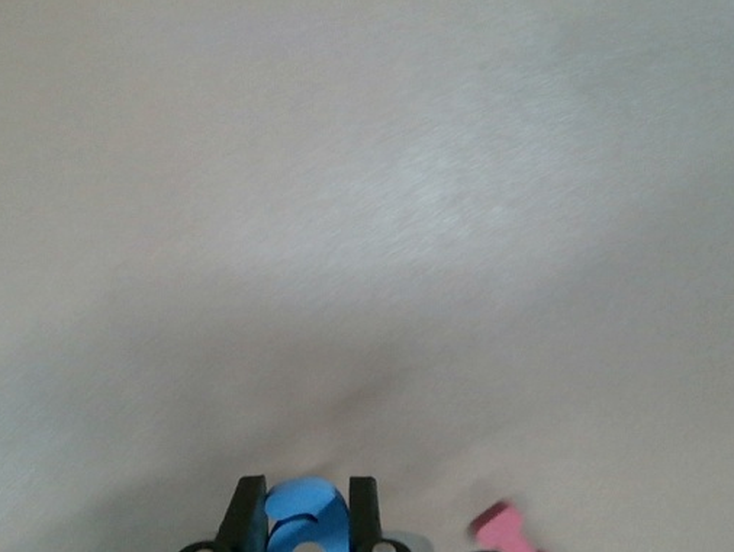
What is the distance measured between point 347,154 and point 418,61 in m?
0.04

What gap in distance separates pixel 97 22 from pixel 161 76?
1.07 inches

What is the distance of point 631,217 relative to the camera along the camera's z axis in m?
0.20

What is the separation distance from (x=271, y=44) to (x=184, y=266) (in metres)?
0.08

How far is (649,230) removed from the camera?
0.643ft

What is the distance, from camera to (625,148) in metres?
0.20

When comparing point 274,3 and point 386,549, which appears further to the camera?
point 274,3

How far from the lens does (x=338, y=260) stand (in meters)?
0.19

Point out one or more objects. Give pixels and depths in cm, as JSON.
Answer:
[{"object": "blue letter", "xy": [306, 544], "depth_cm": 15.1}, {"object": "dark red letter", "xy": [512, 539], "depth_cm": 18.6}]

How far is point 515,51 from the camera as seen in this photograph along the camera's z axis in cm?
19.3

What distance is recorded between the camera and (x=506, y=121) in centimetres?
19.3

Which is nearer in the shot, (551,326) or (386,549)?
(386,549)

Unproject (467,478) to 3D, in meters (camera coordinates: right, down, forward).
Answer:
(0.035, 0.070, 0.191)

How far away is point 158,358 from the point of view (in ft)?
0.60

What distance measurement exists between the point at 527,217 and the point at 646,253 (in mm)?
43

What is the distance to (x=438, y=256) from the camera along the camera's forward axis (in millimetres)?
191

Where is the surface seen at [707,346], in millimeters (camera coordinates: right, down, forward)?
(118, 25, 197)

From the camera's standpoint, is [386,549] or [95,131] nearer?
[386,549]
